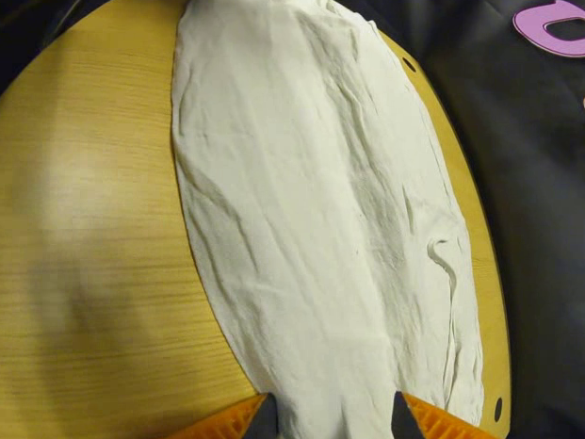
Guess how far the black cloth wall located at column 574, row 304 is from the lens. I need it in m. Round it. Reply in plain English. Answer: The black cloth wall located at column 574, row 304 appears at a camera distance of 0.38 m.
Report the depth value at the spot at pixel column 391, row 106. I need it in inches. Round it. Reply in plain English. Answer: From the lens, the spot at pixel column 391, row 106 is about 15 in away.
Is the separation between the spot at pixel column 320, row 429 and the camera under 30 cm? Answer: yes
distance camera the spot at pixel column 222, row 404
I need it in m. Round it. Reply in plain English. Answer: Measured from the camera, the spot at pixel column 222, row 404 is 0.11 m away.
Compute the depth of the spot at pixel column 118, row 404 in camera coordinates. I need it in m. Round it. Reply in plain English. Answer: The spot at pixel column 118, row 404 has a depth from the camera of 0.09 m.
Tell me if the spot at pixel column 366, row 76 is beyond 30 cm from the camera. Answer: yes
